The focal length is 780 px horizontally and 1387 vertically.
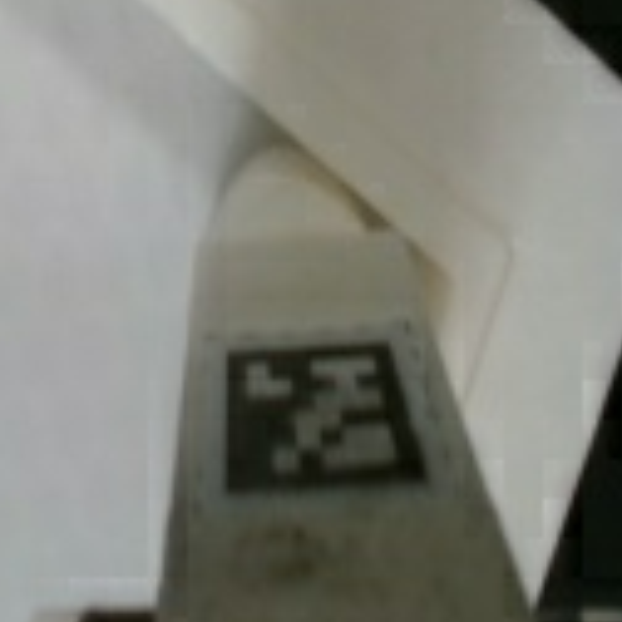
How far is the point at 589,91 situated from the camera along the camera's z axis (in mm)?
121

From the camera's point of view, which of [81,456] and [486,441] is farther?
[81,456]

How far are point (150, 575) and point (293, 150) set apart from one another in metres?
0.058

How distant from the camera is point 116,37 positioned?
0.141m

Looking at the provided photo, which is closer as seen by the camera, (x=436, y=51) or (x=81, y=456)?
(x=436, y=51)

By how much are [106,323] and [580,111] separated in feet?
0.288

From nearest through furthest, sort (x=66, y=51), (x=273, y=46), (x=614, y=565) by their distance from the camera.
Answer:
1. (x=273, y=46)
2. (x=66, y=51)
3. (x=614, y=565)

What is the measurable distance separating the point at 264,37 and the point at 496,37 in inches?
1.38

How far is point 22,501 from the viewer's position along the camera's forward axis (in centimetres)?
15.5

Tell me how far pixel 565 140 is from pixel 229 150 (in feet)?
0.195

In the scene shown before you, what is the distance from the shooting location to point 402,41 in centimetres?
11.8

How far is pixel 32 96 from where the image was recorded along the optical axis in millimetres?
142

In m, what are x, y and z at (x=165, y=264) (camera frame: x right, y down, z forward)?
(-0.028, -0.005, 0.149)

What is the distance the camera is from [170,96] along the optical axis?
14.3cm

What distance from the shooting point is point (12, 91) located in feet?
0.464

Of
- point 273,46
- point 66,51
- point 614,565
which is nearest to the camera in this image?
point 273,46

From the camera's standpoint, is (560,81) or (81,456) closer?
(560,81)

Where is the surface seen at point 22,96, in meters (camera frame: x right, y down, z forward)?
(-0.054, -0.022, 0.142)

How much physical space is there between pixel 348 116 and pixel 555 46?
0.032m

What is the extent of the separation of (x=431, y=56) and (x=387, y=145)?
10 mm

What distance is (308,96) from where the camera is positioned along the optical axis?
0.119m

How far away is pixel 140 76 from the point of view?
143 millimetres

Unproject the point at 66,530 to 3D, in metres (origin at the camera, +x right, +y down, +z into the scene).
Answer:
(-0.049, 0.025, 0.156)
